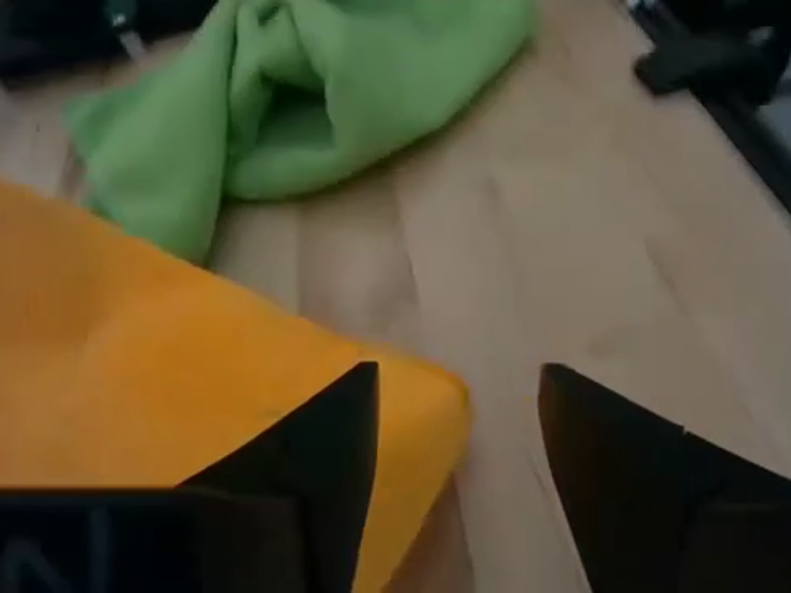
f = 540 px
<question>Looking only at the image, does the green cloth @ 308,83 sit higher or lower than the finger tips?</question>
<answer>In the image, the green cloth @ 308,83 appears higher than the finger tips.</answer>
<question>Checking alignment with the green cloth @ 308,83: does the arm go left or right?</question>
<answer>To reach the green cloth @ 308,83, the hand has to go left.</answer>
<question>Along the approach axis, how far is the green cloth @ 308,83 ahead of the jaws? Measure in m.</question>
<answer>Looking down the gripper's axis, the fingertips are behind the green cloth @ 308,83 by 0.184 m.</answer>
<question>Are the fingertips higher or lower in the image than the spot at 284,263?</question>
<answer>The fingertips are lower in the image.</answer>
